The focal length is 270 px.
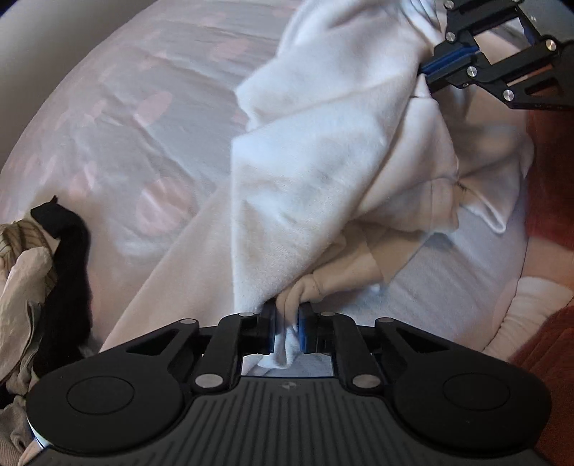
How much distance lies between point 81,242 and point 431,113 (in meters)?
0.376

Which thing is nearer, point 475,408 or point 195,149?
point 475,408

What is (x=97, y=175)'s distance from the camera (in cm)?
30.7

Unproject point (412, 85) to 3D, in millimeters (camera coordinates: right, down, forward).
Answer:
(79, -98, 137)

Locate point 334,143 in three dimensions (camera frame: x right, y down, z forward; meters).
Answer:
(0.026, -0.054, 0.143)

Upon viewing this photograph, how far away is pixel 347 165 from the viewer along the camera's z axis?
14.2 cm

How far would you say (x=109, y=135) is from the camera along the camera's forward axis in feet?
1.088

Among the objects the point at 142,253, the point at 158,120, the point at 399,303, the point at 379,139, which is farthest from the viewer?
the point at 158,120

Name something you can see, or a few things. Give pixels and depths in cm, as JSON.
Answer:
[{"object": "white garment", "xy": [323, 151], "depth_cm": 14.4}, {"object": "bed sheet", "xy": [118, 118], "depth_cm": 34.2}]

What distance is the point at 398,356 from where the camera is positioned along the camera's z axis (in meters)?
0.069

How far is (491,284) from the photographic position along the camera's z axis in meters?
0.169

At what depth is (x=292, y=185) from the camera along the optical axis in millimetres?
149

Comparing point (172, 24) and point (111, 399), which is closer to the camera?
point (111, 399)

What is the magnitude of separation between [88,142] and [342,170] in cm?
44.3

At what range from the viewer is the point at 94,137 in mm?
345

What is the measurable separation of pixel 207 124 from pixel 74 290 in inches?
9.78

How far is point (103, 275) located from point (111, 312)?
45mm

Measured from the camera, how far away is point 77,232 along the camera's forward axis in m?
0.267
